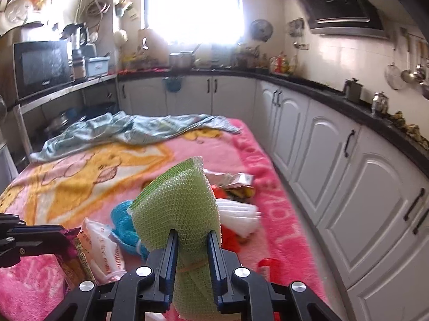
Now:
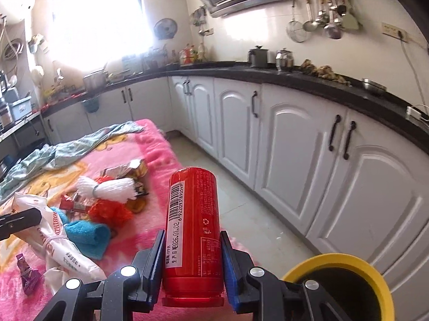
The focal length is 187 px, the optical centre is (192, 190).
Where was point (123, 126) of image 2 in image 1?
[214, 120]
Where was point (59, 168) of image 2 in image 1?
[135, 144]
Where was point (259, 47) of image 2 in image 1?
[355, 80]
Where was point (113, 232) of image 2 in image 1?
hidden
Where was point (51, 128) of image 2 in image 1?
[124, 95]
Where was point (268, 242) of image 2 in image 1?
hidden
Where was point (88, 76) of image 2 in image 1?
[175, 54]
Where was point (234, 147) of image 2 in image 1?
[311, 177]
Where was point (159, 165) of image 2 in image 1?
[265, 187]
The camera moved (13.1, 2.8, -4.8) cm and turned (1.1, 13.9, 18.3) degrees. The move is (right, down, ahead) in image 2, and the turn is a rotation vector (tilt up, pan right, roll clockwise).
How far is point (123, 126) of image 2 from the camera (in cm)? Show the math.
Match in image 1: (214, 120)
Lens distortion: too large to triangulate
Depth ≈ 75.4 cm
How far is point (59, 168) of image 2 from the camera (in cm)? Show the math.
Match in image 1: (135, 144)
Lens distortion: too large to triangulate
Depth ≈ 52.4 cm
